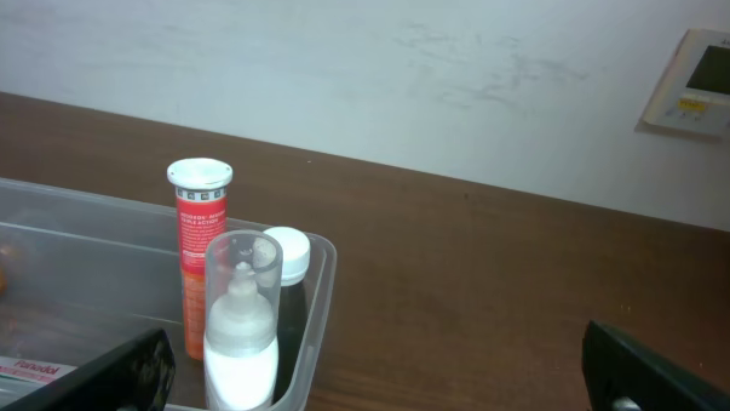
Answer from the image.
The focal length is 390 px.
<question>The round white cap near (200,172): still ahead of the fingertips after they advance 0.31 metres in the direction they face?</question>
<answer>No</answer>
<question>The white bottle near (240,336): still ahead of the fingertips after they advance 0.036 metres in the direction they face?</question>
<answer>Yes</answer>
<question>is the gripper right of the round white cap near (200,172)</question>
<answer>Yes</answer>
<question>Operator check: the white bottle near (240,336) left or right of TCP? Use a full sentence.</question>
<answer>The lateral correction needed for the white bottle near (240,336) is to the left.</answer>
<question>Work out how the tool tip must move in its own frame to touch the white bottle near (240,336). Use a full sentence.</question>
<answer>Using the gripper's own axes, the move from the fingertips to the white bottle near (240,336) is 0.049 metres to the left, 0.043 metres down and 0.050 metres forward.</answer>
